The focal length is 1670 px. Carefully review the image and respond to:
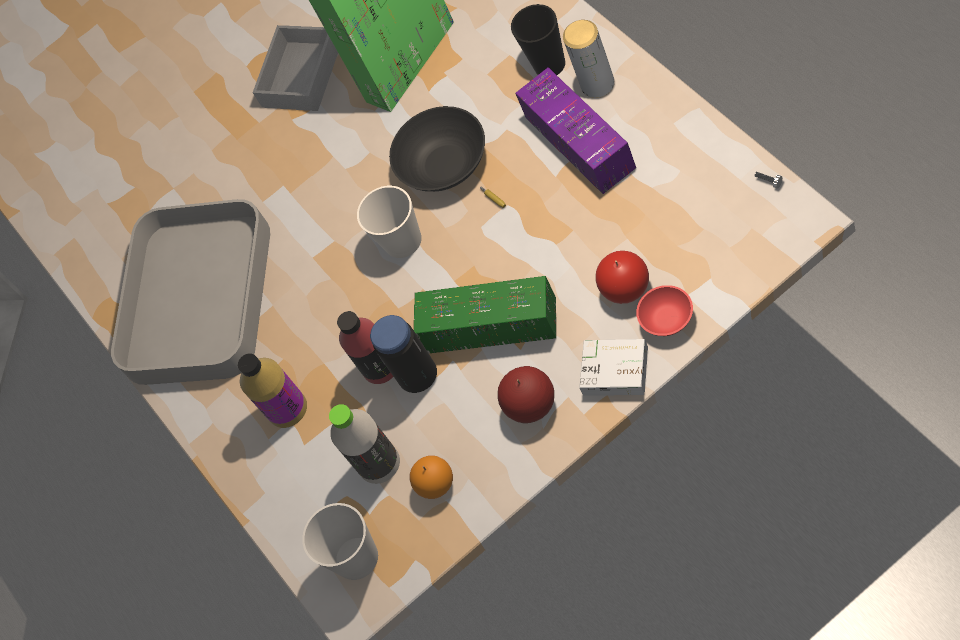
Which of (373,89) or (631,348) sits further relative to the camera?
(373,89)

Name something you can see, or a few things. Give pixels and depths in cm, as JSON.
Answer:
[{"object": "box", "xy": [576, 130], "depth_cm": 245.9}]

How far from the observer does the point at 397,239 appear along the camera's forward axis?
8.077 ft

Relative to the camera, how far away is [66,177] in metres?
2.780

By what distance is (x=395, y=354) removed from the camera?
230.0cm

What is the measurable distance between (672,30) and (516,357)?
129.4 centimetres

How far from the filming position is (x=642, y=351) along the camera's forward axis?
230.7cm

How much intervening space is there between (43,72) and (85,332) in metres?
0.743

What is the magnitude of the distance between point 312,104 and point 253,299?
36.3cm

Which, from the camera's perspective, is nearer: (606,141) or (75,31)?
(606,141)

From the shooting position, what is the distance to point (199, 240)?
8.654 ft

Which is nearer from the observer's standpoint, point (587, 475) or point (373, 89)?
point (373, 89)

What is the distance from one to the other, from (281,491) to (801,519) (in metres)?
0.979

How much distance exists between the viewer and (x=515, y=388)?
7.482 feet

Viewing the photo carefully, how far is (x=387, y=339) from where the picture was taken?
7.527ft

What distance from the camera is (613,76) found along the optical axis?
255.9cm

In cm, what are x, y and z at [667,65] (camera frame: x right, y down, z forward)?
(38.3, -52.0, 341.1)

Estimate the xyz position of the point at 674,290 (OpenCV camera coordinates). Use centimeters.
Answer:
(27.3, -4.1, 234.4)
